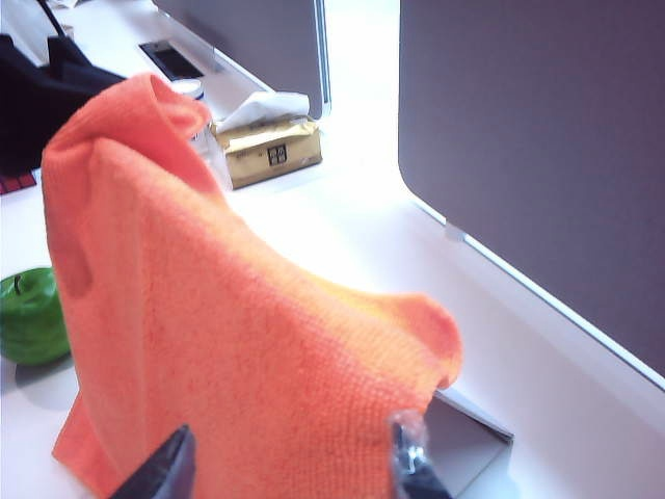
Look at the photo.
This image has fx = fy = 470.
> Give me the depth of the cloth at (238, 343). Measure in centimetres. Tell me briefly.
Roughly 16.9 cm.
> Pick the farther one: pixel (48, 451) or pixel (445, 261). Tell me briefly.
Looks like pixel (445, 261).
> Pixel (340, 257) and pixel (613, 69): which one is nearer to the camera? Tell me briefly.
It looks like pixel (613, 69) is nearer.
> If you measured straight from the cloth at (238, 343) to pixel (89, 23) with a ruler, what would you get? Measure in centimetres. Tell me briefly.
Approximately 165.2 cm.
